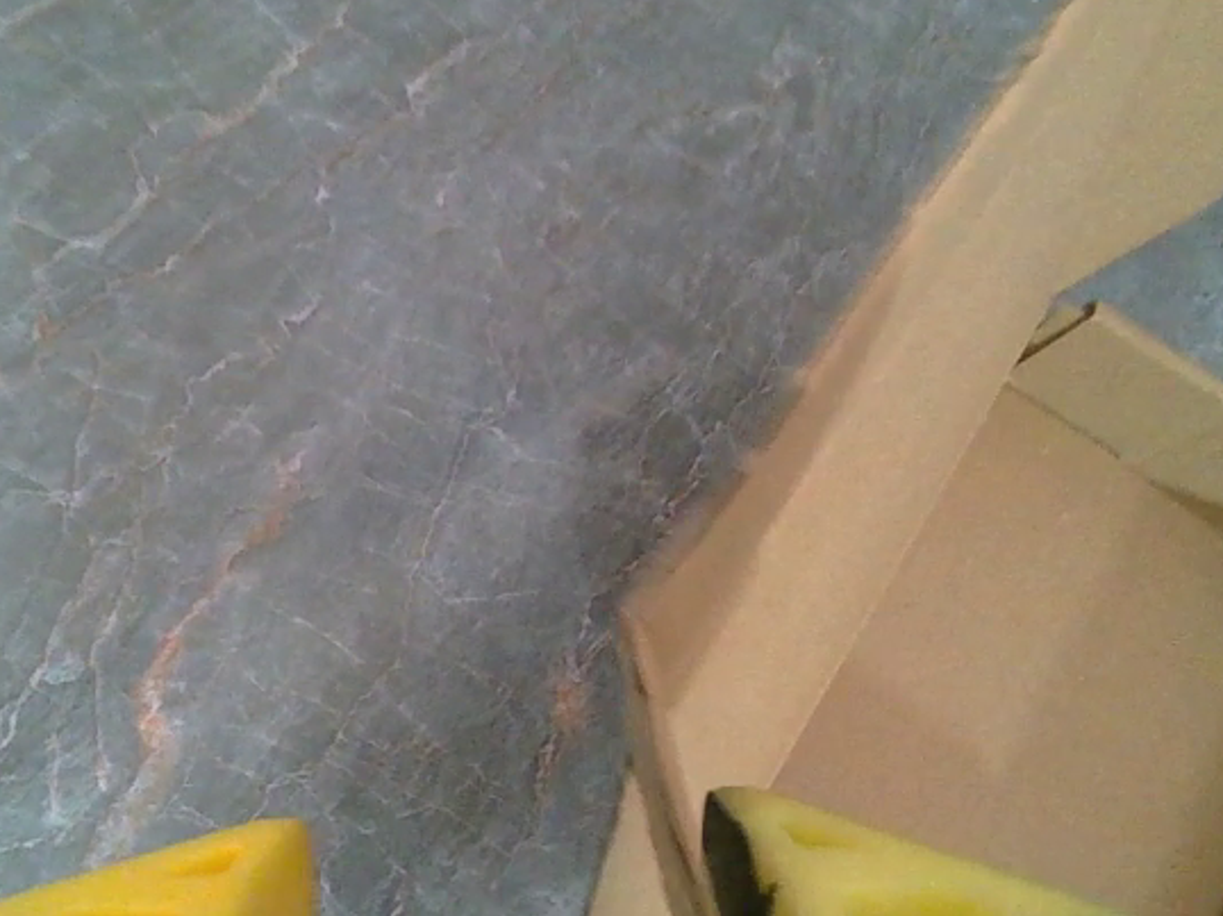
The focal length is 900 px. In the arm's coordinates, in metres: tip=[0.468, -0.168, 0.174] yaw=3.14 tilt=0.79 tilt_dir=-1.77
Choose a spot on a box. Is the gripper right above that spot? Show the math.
Box: at (944, 626)
Spot straight below the gripper: (400, 812)
Offset right in the image ≈ 0.164 m
Offset up in the image ≈ 0.052 m
Image right, in the arm's axes = (cos(yaw), sin(yaw)) = (cos(3.14), sin(3.14)) = (-1.000, 0.002)
Image up, in the arm's axes = (-sin(yaw), cos(yaw)) = (-0.002, -1.000)
Move = offset right × image right + offset up × image up = 0.164 × (-1.000, 0.002) + 0.052 × (-0.002, -1.000) = (-0.164, -0.052) m
Target = tip + move = (0.468, -0.168) + (-0.164, -0.052) = (0.304, -0.220) m
Length of the move = √((-0.164)² + (-0.052)²) = 0.172 m
Lined up (within 0.02 m)? 0.172 ≥ 0.02, so no
